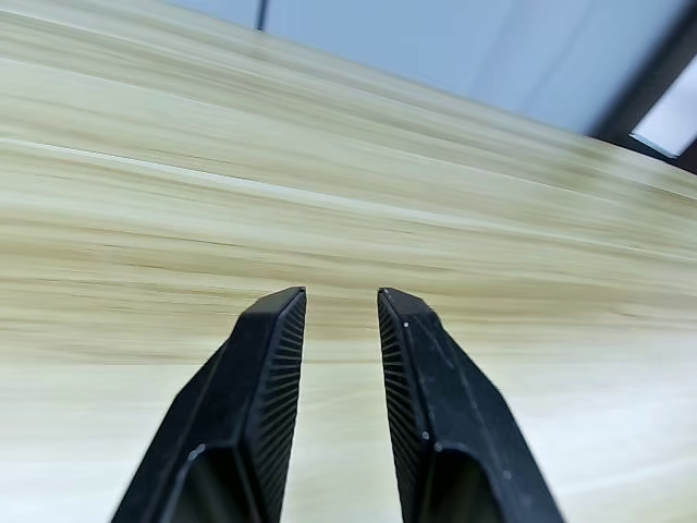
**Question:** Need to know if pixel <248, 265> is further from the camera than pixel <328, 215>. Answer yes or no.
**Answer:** no

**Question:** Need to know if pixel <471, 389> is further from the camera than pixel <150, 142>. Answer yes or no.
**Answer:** no

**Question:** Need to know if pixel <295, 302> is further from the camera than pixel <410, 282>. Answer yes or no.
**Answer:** no

